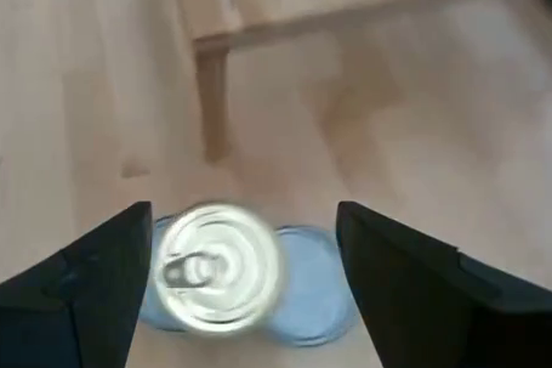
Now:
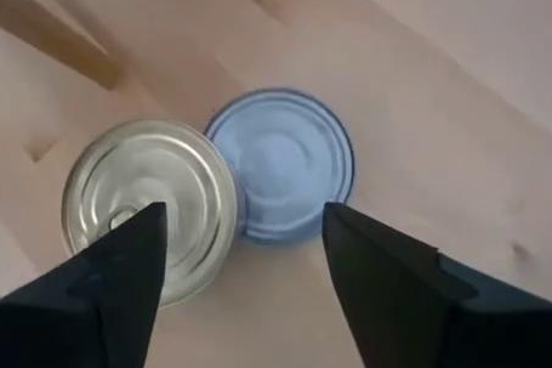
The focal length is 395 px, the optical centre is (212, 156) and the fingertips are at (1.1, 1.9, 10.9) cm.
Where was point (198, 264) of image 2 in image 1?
[226, 321]
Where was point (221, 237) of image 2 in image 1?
[255, 313]
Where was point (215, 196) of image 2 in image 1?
[265, 280]
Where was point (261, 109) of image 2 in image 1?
[312, 242]
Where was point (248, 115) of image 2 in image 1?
[301, 240]
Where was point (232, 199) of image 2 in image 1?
[275, 289]
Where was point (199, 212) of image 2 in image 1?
[247, 285]
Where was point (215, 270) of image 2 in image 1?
[236, 331]
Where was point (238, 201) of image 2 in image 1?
[278, 293]
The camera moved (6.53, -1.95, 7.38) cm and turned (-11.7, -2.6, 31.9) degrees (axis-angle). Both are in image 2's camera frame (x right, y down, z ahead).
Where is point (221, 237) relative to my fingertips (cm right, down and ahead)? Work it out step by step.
Same point in image 1: (255, 313)
Lens distortion: small
Without the rotation = (255, 313) rotated by (11.7, 2.6, -31.9) degrees = (322, 182)
Disparity in x = 322 - 221 = 101 px
Pixels from centre = 322 - 212 = 110 px
Depth = (focal length × move right - pixels from centre × move ahead) / disparity = (395 × 6.53 - 110 × 7.38) / 101 = (2579.35 - 811.8) / 101 = 1767.55 / 101 = 17.5 cm
Right of the camera = (x - centre x) × depth / focal length = (221 - 212) × 17.5 / 395 = 0.4 cm
Down from the camera = (y - centre y) × depth / focal length = (237 - 156) × 17.5 / 395 = 3.6 cm
Offset = (right, down, depth) - fingertips = (0.4, 3.6, 17.5) - (1.1, 1.9, 10.9) = (-0.7, 1.7, 6.6) cm
Is that point where the fingertips would close? no
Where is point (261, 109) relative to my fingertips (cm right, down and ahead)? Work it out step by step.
Same point in image 1: (312, 242)
Lens distortion: small
Without the rotation = (312, 242) rotated by (11.7, 2.6, -31.9) degrees = (338, 94)
Disparity in x = 338 - 261 = 77 px
Pixels from centre = 338 - 212 = 126 px
Depth = (focal length × move right - pixels from centre × move ahead) / disparity = (395 × 6.53 - 126 × 7.38) / 77 = (2579.35 - 929.88) / 77 = 1649.47 / 77 = 21.4 cm
Right of the camera = (x - centre x) × depth / focal length = (261 - 212) × 21.4 / 395 = 2.7 cm
Down from the camera = (y - centre y) × depth / focal length = (109 - 156) × 21.4 / 395 = -2.5 cm
Offset = (right, down, depth) - fingertips = (2.7, -2.5, 21.4) - (1.1, 1.9, 10.9) = (1.6, -4.4, 10.5) cm
Is that point where the fingertips would close? no
